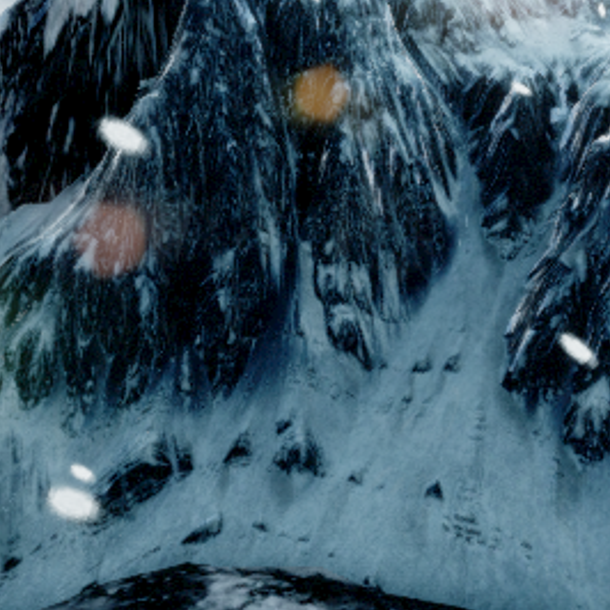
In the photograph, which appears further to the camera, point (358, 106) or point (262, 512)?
point (358, 106)

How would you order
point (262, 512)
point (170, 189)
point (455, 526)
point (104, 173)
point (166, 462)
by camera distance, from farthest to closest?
point (104, 173) → point (170, 189) → point (166, 462) → point (262, 512) → point (455, 526)

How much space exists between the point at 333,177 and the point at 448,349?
1382 millimetres

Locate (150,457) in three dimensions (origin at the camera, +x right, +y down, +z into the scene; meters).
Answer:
(-0.87, 0.81, 4.26)

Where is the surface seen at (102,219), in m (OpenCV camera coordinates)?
(-1.47, -0.63, 5.18)

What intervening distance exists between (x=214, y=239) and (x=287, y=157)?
0.87m

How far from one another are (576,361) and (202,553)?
216 cm

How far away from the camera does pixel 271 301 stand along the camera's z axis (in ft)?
15.9

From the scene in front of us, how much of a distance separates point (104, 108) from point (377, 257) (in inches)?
109

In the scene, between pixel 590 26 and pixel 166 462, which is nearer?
pixel 166 462

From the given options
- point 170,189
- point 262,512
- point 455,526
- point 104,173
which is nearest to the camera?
point 455,526

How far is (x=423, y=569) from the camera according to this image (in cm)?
358

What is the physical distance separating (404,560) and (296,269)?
1969mm

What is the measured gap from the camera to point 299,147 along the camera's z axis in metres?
5.39

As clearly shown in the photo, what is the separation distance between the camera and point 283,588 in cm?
333

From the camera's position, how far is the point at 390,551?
367cm

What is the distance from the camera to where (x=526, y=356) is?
4292 mm

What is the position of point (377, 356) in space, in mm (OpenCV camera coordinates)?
(422, 273, 4698)

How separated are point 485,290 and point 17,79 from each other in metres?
4.71

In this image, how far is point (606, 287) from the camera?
4.29 metres

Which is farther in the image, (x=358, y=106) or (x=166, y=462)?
(x=358, y=106)

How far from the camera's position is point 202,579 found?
11.7 feet

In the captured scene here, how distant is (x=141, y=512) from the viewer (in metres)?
4.12
